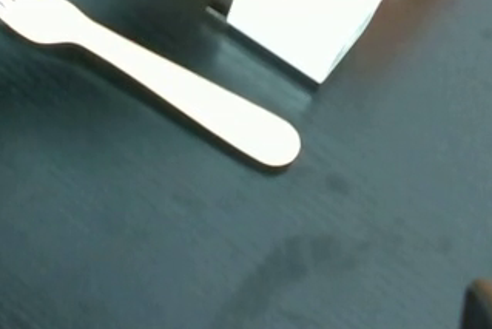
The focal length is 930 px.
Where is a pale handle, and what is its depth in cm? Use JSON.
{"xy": [269, 138], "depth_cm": 39.5}
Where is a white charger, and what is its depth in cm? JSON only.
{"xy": [299, 5], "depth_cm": 40.8}
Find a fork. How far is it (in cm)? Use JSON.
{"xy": [42, 17], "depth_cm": 40.8}
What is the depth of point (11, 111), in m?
0.383
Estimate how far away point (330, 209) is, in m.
0.385
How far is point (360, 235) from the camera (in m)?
0.381
